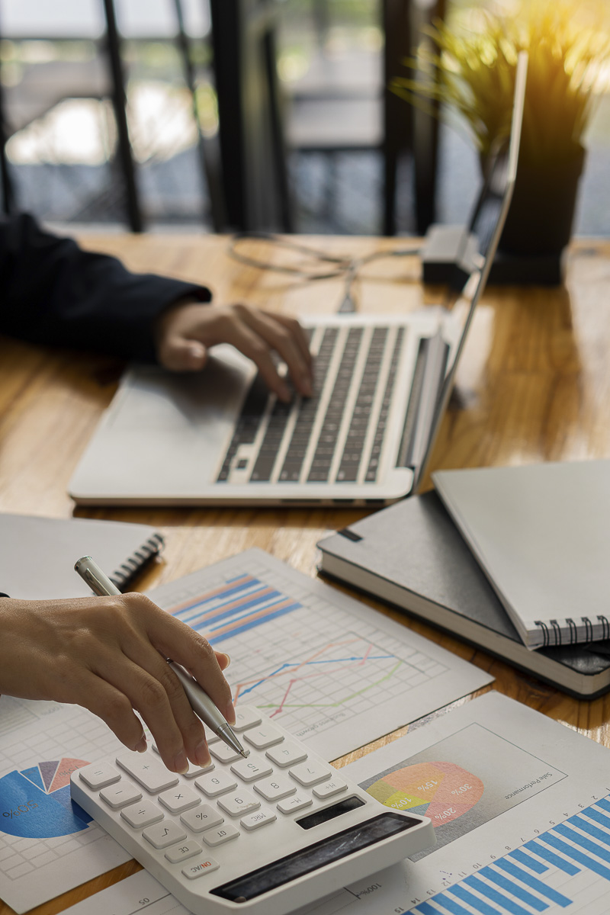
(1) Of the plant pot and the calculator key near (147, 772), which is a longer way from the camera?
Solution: The plant pot is the more distant one.
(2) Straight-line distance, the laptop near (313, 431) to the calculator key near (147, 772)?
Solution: About 35.7 cm apart.
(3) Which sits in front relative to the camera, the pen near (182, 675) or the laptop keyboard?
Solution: It's the pen.
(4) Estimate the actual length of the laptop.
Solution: Roughly 35.0 cm at its longest.
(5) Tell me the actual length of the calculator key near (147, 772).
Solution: It's about 3.2 cm long.
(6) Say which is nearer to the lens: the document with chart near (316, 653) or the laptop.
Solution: I'd say the document with chart.
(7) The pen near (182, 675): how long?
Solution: 12.5 cm end to end.
